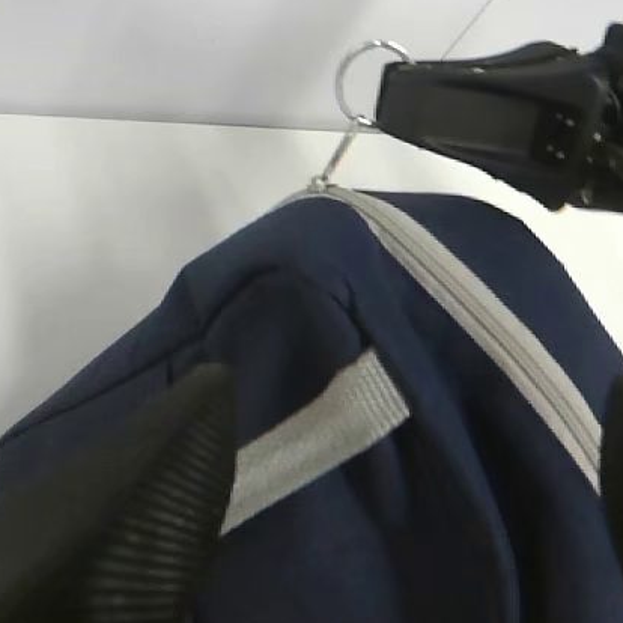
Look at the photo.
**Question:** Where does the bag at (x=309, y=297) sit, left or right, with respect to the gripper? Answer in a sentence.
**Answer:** Relative to the end effector, the bag at (x=309, y=297) falls on the left.

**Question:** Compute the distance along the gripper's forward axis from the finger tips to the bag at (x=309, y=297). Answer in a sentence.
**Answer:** Counting only the direction the gripper points, the bag at (x=309, y=297) is ahead of the jaw tips by 7.2 centimeters.

